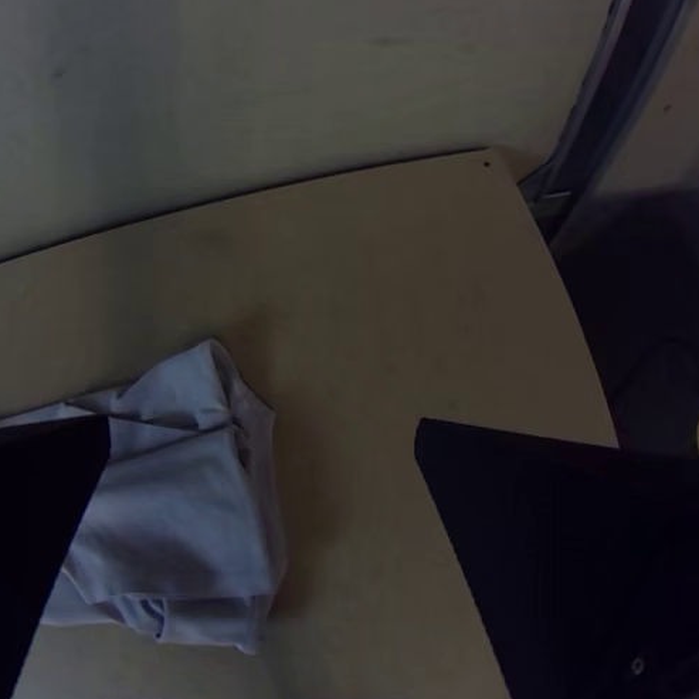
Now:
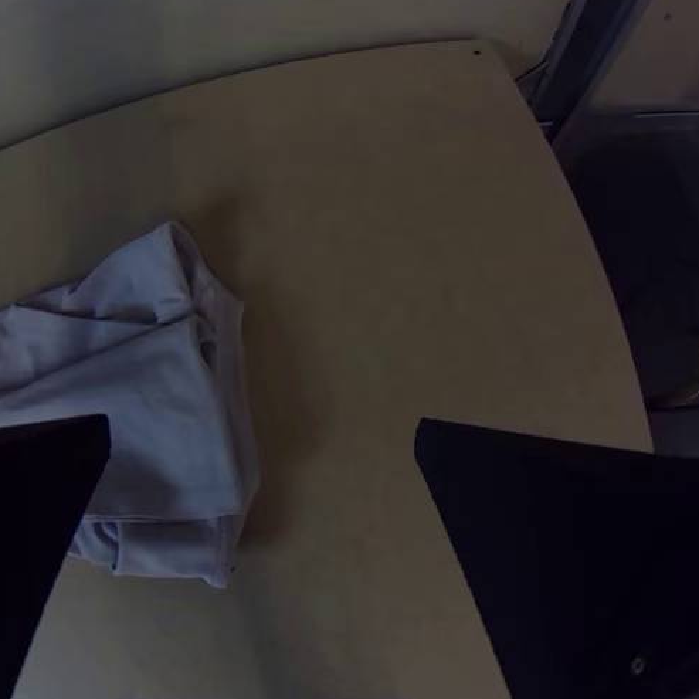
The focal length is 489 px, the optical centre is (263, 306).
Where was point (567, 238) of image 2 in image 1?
[562, 344]
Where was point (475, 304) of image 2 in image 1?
[477, 409]
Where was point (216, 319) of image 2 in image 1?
[250, 428]
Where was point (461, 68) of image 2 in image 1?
[470, 182]
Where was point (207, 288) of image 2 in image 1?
[242, 399]
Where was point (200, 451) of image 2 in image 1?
[238, 542]
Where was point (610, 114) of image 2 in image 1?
[610, 199]
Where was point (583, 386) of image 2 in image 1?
hidden
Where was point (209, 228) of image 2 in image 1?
[242, 342]
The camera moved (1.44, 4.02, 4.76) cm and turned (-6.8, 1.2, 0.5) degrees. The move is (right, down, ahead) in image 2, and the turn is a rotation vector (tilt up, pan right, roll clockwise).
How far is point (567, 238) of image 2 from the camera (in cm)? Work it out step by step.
Match in image 1: (562, 344)
Lens distortion: too large to triangulate
Depth: about 32.9 cm
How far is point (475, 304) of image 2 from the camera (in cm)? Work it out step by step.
Match in image 1: (477, 409)
Lens distortion: too large to triangulate
Depth: about 32.6 cm
